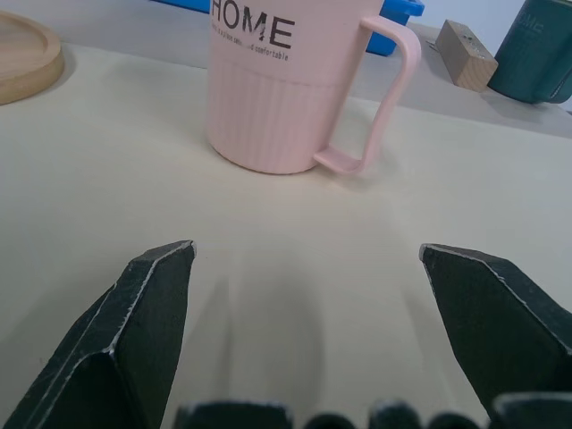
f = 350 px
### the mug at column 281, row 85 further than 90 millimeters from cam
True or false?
true

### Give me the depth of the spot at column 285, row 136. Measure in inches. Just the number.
6.9

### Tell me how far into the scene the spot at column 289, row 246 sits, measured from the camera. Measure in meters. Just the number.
0.159

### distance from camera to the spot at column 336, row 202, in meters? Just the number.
0.191

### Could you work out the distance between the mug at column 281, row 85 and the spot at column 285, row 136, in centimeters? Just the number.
2.6

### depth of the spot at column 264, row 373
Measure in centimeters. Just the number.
11.5

